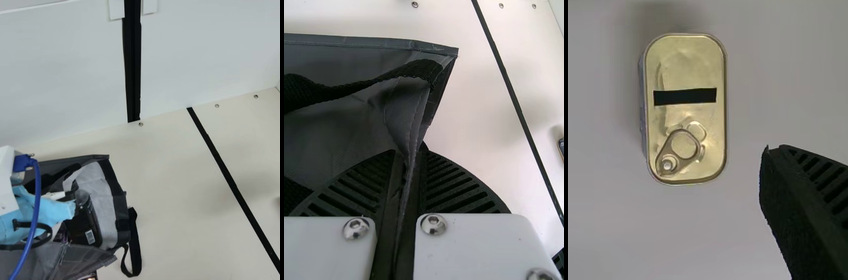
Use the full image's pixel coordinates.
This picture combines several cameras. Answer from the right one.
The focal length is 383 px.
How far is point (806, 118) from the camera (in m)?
0.32
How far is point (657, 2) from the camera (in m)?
0.29
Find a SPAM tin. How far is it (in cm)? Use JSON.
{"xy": [684, 72], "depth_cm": 25.3}
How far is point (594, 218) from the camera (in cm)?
30.0
